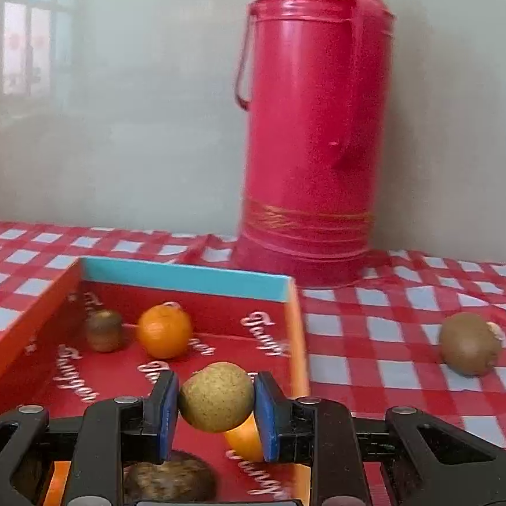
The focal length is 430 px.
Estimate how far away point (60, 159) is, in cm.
56.4
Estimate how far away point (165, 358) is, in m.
0.30
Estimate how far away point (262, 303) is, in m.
0.32
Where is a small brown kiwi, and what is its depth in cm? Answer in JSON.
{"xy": [104, 331], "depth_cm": 30.1}
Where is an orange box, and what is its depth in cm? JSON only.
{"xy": [3, 358], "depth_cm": 21.8}
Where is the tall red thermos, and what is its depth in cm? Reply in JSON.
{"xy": [310, 120], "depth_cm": 36.2}
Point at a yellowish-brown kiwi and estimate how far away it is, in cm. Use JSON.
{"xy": [216, 397], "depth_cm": 12.7}
